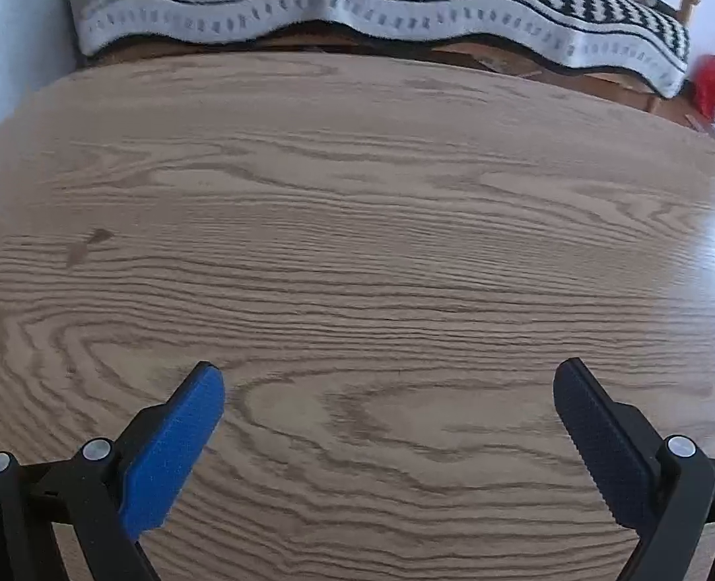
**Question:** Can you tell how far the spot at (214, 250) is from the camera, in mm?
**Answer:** around 236 mm

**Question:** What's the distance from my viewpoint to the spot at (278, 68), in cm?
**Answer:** around 36.9 cm

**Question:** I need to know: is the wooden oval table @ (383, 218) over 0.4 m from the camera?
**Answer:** no

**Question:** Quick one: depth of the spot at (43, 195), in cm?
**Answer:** around 25.8 cm

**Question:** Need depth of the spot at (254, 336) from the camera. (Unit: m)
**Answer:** around 0.206 m

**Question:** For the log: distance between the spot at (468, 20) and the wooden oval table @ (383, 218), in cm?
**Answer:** around 77.3 cm

